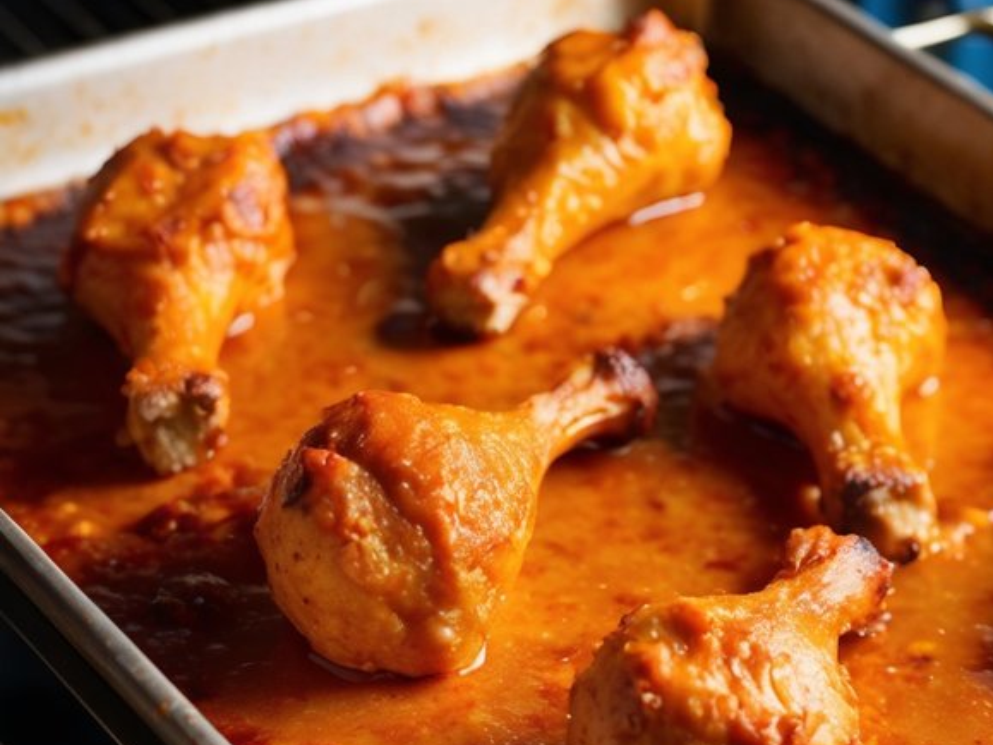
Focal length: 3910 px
What is the longest measurement of the golden brown drumstick at (424, 512) in cm? Digits only.
=> 9.7
How wide is the golden brown drumstick at (424, 512), for grasping purposes in cm? Digits only.
=> 6.0
How far from the camera would you say the golden brown drumstick at (424, 512) is in cm? Digits only.
=> 87.8
